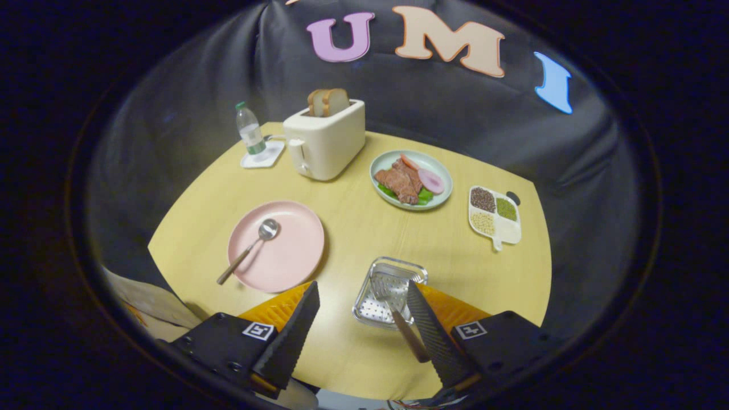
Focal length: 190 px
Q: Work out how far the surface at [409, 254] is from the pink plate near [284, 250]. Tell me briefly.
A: Approximately 9.5 inches.
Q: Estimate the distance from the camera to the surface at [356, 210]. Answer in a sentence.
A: The camera is 15.8 inches from the surface at [356, 210].
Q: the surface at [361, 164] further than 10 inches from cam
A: yes
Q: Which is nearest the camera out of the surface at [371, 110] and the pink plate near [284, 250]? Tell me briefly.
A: The pink plate near [284, 250], it seems.
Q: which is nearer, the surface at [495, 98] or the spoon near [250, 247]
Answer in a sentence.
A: I'd say the spoon near [250, 247].
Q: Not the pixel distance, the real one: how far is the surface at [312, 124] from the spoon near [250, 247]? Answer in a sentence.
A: It comes to 12.0 inches.
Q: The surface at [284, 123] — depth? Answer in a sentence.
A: I'd estimate 13.2 inches.
